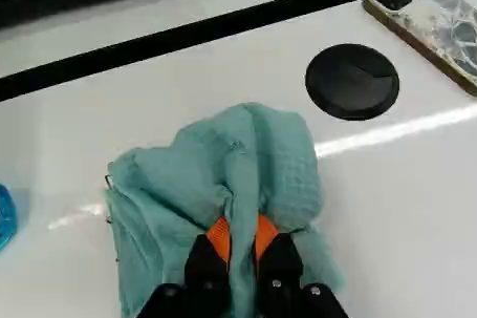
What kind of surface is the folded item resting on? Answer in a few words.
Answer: A glossy white tabletop
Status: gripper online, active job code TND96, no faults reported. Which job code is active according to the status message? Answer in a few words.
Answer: Job code TND96
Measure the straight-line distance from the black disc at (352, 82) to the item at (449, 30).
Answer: 11.5 cm
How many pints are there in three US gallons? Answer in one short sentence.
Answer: There are 24 pints in three US gallons.
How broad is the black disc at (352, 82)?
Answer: 9.1 cm
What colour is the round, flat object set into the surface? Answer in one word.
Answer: Black
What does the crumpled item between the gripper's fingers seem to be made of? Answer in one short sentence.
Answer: It seems to be made of soft fabric.
